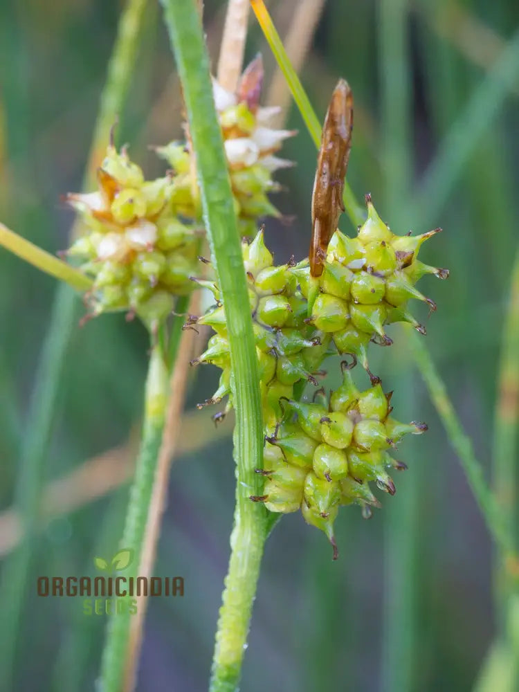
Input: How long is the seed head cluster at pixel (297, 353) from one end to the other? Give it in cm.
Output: 1.6 cm
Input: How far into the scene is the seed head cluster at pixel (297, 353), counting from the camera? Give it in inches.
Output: 1.9 in
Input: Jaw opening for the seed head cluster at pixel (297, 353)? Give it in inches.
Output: 0.4 in
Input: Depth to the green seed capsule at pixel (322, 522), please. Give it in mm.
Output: 48 mm
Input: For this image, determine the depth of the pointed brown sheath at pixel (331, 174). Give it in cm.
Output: 4.8 cm
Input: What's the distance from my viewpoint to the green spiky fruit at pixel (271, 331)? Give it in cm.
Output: 4.8 cm
